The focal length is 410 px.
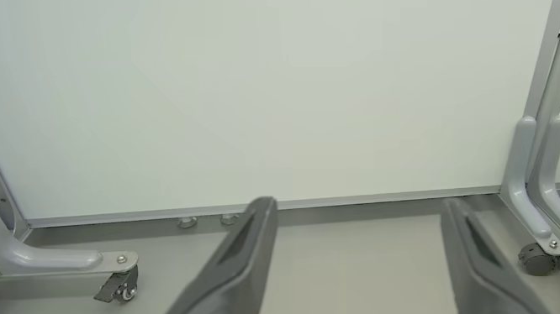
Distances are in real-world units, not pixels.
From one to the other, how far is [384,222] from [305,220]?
6.65 inches

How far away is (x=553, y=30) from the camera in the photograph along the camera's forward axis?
2.147ft

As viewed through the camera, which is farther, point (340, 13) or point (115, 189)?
point (115, 189)

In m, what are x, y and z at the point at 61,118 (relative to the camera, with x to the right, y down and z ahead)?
(-0.343, -0.060, 0.721)

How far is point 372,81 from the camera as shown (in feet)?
2.283

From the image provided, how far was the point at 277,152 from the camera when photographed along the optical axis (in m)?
0.757

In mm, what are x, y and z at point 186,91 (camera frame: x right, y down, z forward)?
(-145, -105, 702)

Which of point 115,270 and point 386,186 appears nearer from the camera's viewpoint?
point 115,270

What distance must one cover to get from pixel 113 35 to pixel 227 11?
171 millimetres

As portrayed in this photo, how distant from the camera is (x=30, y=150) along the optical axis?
748 millimetres

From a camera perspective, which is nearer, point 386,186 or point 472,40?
point 472,40

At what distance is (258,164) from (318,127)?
0.430ft

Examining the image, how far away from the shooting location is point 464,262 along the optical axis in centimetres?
7.9

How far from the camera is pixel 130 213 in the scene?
81.6 cm

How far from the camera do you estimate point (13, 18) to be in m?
0.647

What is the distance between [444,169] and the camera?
781mm

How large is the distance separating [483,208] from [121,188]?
2.398ft

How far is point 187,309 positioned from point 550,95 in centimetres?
83.7

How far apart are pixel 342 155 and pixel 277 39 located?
0.780 feet

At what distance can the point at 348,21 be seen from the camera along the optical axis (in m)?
0.649

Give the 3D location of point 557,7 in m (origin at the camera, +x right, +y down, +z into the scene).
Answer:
(0.467, -0.256, 0.637)
